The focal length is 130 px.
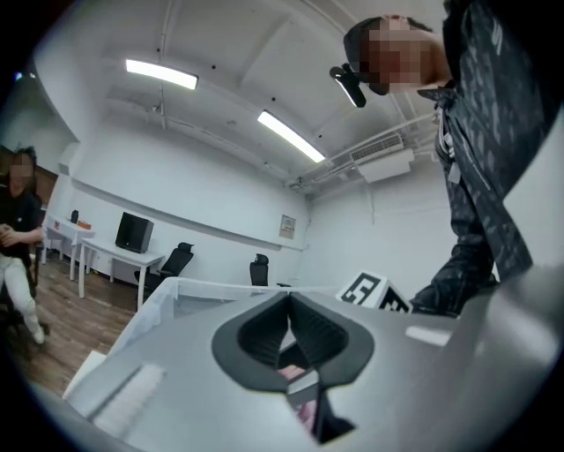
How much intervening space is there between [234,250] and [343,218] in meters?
2.48

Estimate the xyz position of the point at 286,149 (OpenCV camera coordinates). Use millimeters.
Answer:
(28, -1626, 2615)

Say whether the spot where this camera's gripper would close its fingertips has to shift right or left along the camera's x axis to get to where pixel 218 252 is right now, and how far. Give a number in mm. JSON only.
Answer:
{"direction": "left", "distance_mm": 1335}

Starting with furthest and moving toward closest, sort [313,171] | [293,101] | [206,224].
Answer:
1. [313,171]
2. [206,224]
3. [293,101]

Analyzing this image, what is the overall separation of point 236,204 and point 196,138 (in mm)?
1687

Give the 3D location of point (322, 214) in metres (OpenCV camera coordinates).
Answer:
(0.989, -0.303, 3.424)

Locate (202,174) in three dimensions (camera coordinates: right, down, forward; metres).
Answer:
(-1.649, -1.015, 2.284)

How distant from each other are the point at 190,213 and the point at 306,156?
262.5 cm

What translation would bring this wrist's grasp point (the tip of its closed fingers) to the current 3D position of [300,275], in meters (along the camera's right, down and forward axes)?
(0.376, 1.279, 3.262)

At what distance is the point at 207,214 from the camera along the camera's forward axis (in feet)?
7.61

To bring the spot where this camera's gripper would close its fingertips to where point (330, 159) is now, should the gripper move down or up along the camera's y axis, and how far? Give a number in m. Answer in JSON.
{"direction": "up", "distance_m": 1.265}

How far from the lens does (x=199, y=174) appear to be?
2252mm

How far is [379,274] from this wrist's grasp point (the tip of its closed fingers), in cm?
258.2

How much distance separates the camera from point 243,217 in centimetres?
272.9

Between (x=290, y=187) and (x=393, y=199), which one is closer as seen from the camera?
(x=393, y=199)

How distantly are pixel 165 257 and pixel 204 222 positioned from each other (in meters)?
0.96

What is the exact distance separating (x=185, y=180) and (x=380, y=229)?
378.2cm

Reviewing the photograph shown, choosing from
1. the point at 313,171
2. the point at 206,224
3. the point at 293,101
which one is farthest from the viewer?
the point at 313,171

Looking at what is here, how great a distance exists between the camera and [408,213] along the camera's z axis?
1.82m

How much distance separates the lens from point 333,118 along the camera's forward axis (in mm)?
1766

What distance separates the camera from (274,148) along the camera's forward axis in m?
2.63

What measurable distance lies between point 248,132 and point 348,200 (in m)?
2.63

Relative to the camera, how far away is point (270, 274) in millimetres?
3017

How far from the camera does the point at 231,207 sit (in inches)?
102.18

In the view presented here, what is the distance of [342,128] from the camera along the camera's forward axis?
1.97 m

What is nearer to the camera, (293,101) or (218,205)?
(293,101)
